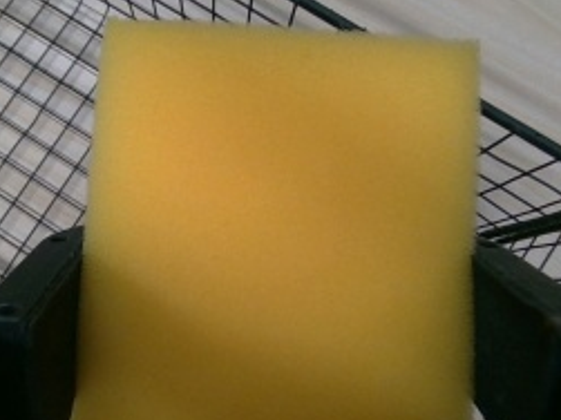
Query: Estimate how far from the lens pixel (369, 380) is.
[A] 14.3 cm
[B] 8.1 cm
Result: B
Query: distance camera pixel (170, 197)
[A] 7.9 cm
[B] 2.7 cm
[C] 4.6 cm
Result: A
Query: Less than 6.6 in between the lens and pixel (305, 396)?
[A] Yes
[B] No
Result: A
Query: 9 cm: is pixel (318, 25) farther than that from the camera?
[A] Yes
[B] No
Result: A
